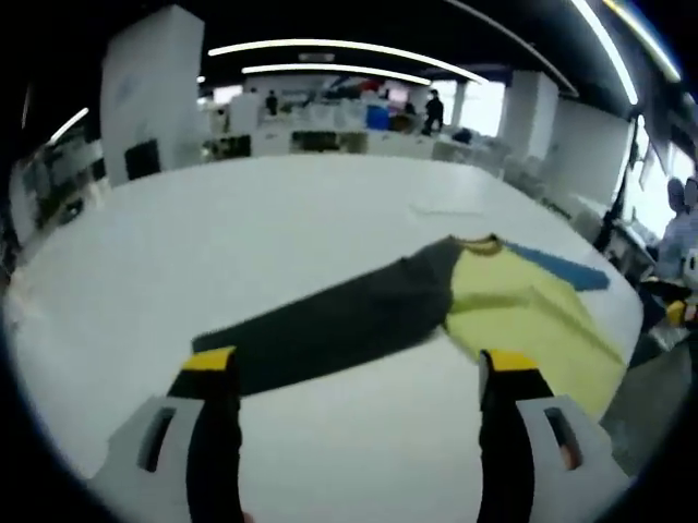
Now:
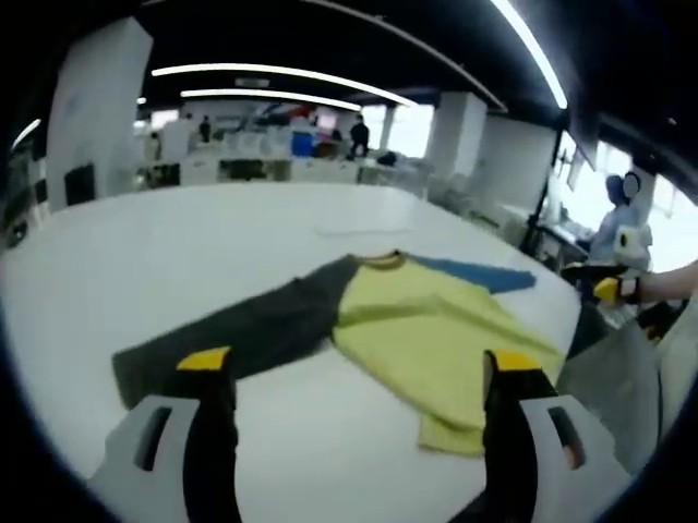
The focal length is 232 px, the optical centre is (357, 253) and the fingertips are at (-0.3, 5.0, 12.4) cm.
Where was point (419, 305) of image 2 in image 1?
[519, 297]
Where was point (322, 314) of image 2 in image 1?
[434, 298]
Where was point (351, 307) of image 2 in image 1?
[463, 294]
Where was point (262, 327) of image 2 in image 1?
[374, 310]
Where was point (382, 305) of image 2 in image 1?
[489, 293]
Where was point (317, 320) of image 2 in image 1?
[432, 305]
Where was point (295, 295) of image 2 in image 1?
[403, 277]
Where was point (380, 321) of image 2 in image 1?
[486, 311]
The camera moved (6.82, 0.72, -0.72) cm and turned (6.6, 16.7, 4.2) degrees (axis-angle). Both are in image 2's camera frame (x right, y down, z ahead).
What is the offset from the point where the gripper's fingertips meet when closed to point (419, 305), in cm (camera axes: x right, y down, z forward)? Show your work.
Same point in image 1: (519, 297)
Lens distortion: too large to triangulate
Depth ~ 36.3 cm
Right of the camera ~ 10.0 cm
Down from the camera ~ 8.5 cm
Offset = (right, down, depth) - fingertips = (10.0, 8.5, 36.3) - (-0.3, 5.0, 12.4) = (10.3, 3.5, 23.9) cm
Would the fingertips close on that exact spot? no
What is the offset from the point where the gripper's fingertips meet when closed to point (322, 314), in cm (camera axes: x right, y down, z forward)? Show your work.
Same point in image 1: (434, 298)
Lens distortion: too large to triangulate
Depth ~ 30.6 cm
Right of the camera ~ -4.8 cm
Down from the camera ~ 8.2 cm
Offset = (right, down, depth) - fingertips = (-4.8, 8.2, 30.6) - (-0.3, 5.0, 12.4) = (-4.5, 3.2, 18.2) cm
Would the fingertips close on that exact spot? no
